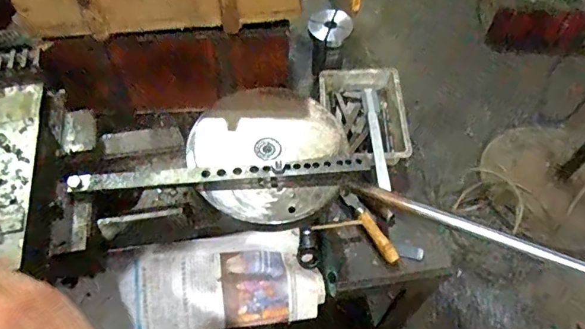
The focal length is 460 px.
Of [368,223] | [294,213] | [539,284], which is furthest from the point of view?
[539,284]

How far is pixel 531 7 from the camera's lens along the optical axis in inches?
78.59

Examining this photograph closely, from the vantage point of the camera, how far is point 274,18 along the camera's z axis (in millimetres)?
653

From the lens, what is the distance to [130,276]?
1.874 feet

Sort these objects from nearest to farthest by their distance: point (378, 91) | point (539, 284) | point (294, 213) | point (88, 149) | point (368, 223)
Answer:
point (294, 213) < point (88, 149) < point (368, 223) < point (378, 91) < point (539, 284)

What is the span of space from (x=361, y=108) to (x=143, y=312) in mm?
440

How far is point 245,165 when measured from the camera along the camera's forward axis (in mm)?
523

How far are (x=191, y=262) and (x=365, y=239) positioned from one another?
0.782 feet

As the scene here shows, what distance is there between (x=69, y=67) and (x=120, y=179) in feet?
0.67

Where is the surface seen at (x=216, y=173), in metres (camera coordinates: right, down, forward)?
(-0.086, 0.010, 0.519)

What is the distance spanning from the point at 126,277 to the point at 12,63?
0.31m

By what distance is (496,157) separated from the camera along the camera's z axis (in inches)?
63.16

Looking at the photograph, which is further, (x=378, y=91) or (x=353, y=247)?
(x=378, y=91)

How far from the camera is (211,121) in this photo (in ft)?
1.86

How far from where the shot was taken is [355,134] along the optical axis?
709mm

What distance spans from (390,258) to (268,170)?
0.22 metres

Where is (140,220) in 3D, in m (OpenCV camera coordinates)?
(-0.173, 0.063, 0.514)

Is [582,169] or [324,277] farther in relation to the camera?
[582,169]

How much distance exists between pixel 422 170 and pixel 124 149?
1.05 m

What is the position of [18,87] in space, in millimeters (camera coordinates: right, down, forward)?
(-347, -98, 568)

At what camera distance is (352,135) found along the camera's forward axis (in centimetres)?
70.5

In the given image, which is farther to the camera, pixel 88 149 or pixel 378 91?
pixel 378 91

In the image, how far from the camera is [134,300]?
1.875ft
